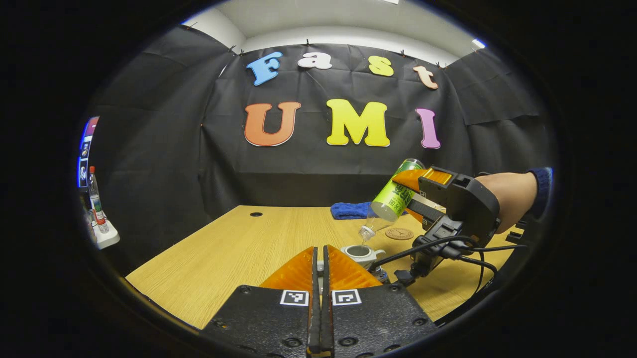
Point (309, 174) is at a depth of 0.73m.
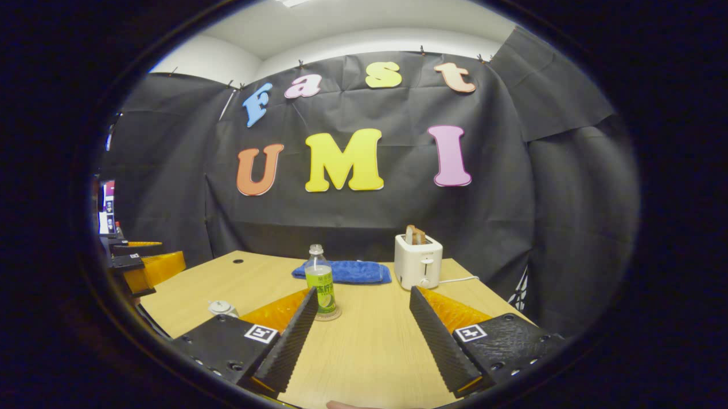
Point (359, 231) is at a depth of 0.79m.
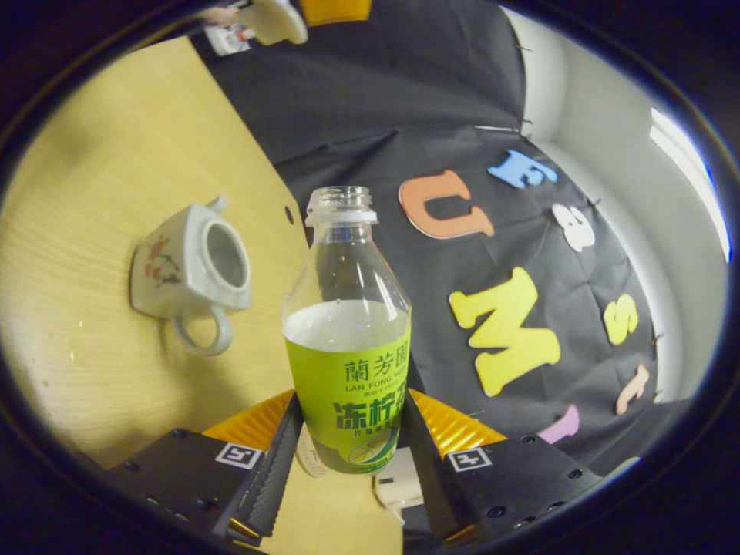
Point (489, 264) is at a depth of 0.75m.
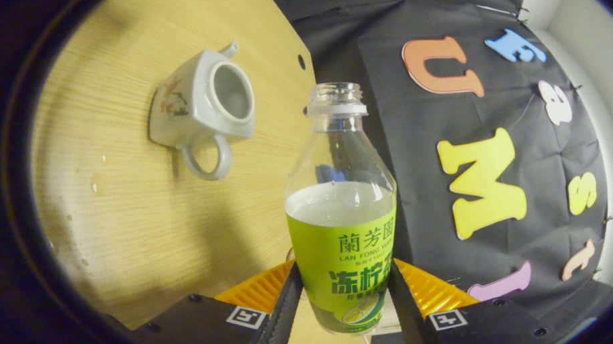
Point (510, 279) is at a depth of 0.42m.
